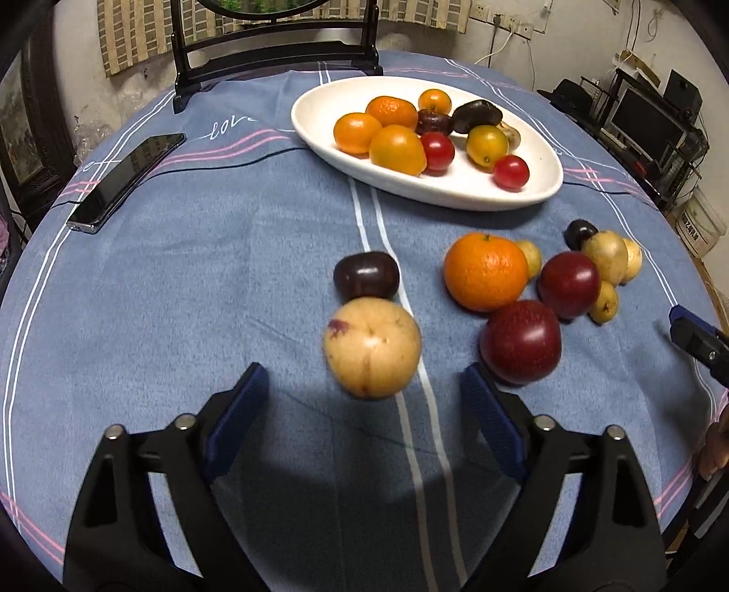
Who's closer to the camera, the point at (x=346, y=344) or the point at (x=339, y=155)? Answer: The point at (x=346, y=344)
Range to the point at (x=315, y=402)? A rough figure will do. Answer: 11 centimeters
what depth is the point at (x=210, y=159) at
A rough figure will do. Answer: 21 centimeters
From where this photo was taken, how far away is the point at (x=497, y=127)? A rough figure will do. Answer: 20 centimeters
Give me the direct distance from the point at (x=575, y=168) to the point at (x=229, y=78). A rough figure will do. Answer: 58 centimeters
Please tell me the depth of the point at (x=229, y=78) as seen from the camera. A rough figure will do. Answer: 37 centimeters
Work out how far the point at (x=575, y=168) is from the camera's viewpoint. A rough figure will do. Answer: 25 centimeters
